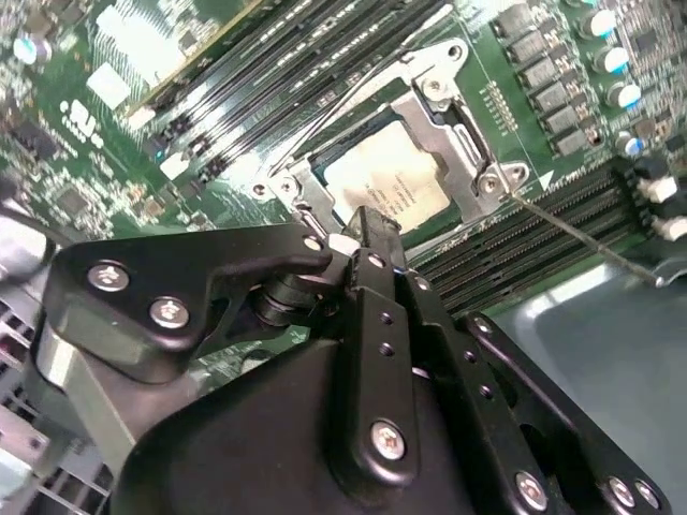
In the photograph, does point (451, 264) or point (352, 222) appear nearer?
point (352, 222)

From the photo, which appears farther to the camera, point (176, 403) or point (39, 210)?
point (39, 210)

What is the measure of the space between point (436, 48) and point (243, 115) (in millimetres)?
79

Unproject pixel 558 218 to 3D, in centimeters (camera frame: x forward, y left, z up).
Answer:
(18.9, -9.7, 1.7)

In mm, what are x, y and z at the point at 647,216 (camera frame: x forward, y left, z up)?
(176, -128, 16)

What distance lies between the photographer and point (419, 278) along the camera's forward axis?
13.2cm

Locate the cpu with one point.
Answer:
(390, 185)

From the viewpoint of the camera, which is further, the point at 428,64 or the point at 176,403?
the point at 428,64

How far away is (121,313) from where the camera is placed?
0.065 m

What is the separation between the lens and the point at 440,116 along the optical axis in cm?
16.9

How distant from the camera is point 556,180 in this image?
0.598ft

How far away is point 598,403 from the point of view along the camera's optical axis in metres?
0.160

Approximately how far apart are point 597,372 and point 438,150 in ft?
0.360

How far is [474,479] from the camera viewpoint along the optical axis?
0.070 m

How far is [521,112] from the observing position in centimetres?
16.9

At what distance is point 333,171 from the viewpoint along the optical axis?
175 mm

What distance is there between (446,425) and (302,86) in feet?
0.438
